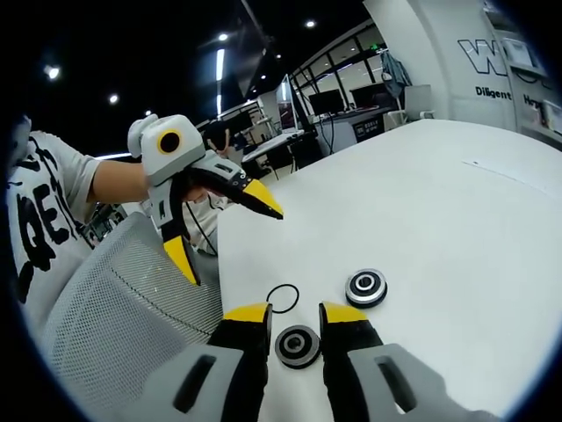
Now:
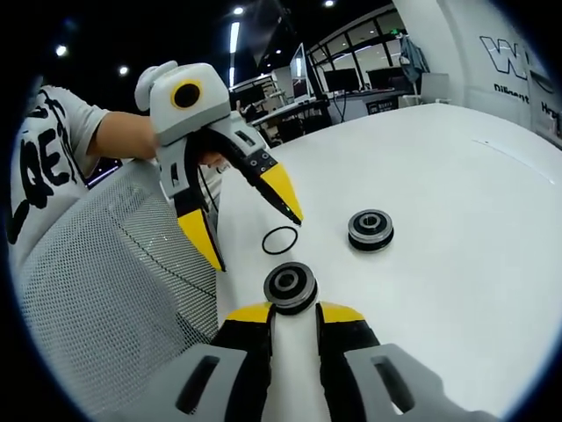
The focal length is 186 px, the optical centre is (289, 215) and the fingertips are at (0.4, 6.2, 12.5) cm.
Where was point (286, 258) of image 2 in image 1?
[291, 317]
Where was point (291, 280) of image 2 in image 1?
[298, 343]
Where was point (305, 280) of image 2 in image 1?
[310, 342]
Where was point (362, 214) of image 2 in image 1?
[357, 274]
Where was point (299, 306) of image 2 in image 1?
[307, 363]
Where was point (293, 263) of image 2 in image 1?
[298, 326]
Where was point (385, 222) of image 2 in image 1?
[379, 280]
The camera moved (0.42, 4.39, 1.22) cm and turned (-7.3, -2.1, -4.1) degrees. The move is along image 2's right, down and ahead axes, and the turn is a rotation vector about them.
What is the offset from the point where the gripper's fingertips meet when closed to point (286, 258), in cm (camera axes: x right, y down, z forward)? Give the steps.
Match in image 1: (291, 317)
Lens distortion: too large to triangulate
Depth ~ 18.1 cm
Right of the camera = (x - centre x) * depth / focal length = (286 - 289) * 18.1 / 186 = -0.3 cm
Down from the camera = (y - centre y) * depth / focal length = (258 - 215) * 18.1 / 186 = 4.2 cm
Offset = (right, down, depth) - fingertips = (-0.3, 4.2, 18.1) - (0.4, 6.2, 12.5) = (-0.7, -2.0, 5.6) cm
Would closing now pinch that exact spot? no
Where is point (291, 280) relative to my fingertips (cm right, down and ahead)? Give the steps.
Match in image 1: (298, 343)
Lens distortion: too large to triangulate
Depth ~ 13.6 cm
Right of the camera ~ 0.1 cm
Down from the camera ~ 4.9 cm
Offset = (right, down, depth) - fingertips = (0.1, 4.9, 13.6) - (0.4, 6.2, 12.5) = (-0.3, -1.3, 1.1) cm
Would closing now pinch that exact spot? maybe
